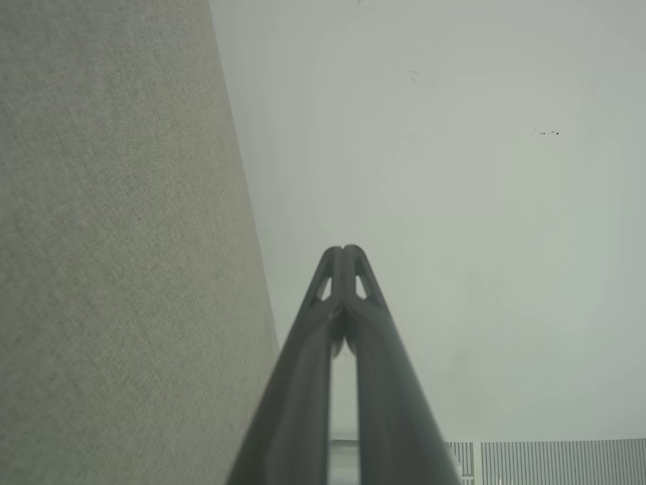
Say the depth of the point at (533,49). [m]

0.481 m.

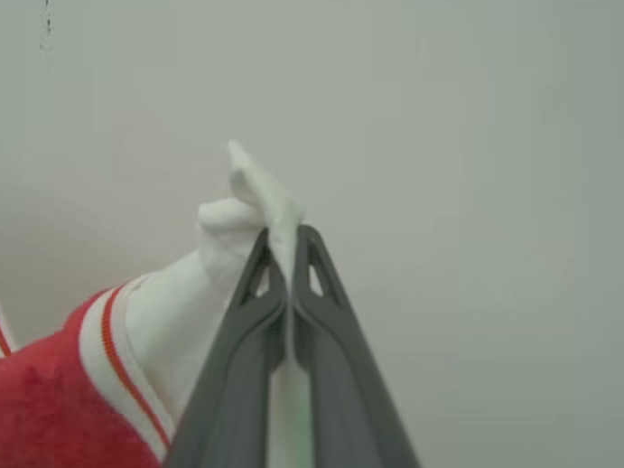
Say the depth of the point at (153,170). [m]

0.342 m.

